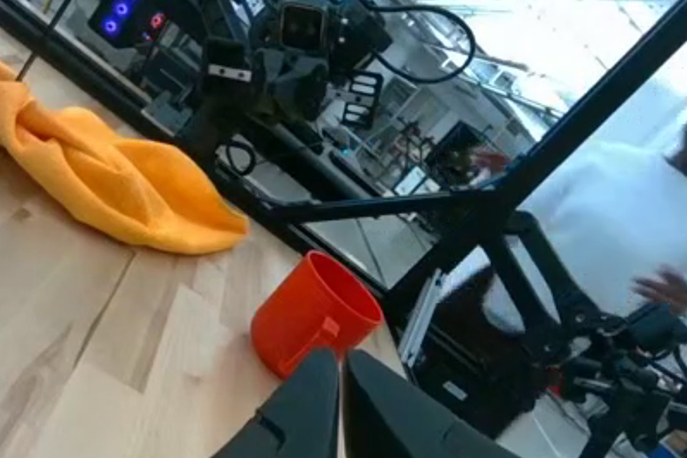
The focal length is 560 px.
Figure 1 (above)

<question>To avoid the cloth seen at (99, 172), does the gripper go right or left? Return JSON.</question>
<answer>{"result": "right"}</answer>
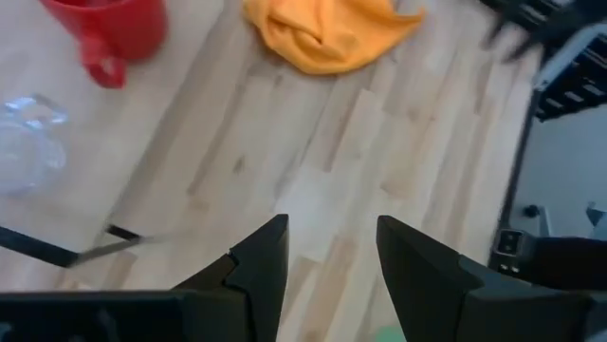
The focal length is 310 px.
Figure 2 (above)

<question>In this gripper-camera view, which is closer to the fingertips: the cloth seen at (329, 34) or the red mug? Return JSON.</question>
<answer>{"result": "red mug"}</answer>
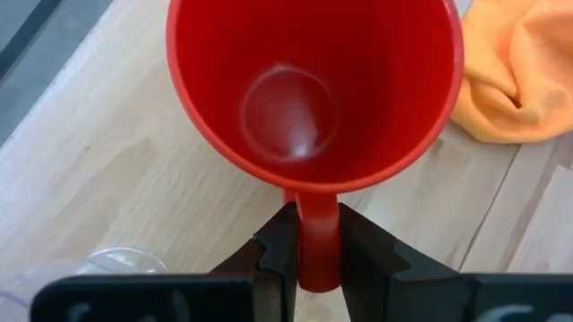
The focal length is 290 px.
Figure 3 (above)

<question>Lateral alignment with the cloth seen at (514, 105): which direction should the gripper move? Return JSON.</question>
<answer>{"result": "right"}</answer>
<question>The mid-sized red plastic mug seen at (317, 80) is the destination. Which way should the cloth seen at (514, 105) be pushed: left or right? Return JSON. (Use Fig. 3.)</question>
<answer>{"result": "left"}</answer>
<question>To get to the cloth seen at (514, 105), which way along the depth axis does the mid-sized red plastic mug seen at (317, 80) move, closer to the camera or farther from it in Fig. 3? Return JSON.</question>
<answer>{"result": "farther"}</answer>
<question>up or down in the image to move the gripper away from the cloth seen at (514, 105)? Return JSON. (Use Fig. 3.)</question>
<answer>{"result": "down"}</answer>
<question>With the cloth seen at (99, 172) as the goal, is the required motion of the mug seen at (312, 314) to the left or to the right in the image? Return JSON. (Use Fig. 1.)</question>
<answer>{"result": "left"}</answer>
